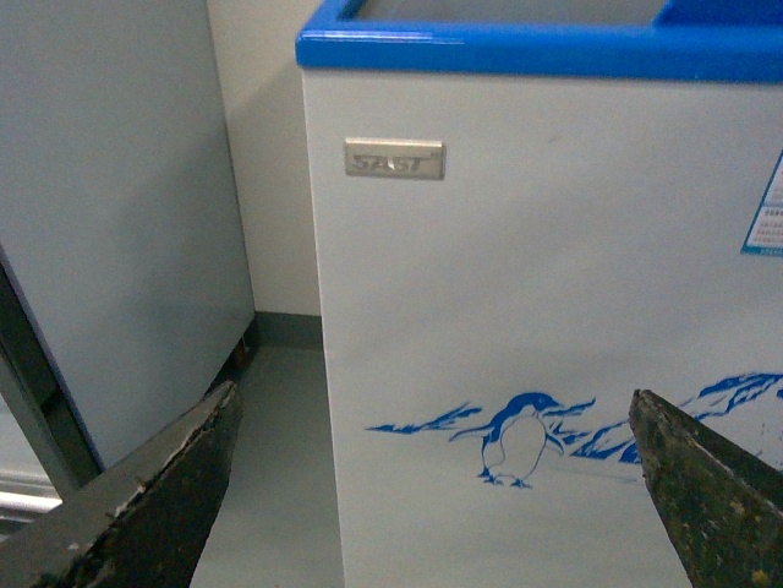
Is the distance from the gripper's pointing line to the label more than 2 inches? Yes or no?
no
Horizontal position check: is the fridge @ (547, 178) right or left of the label in the image?
right
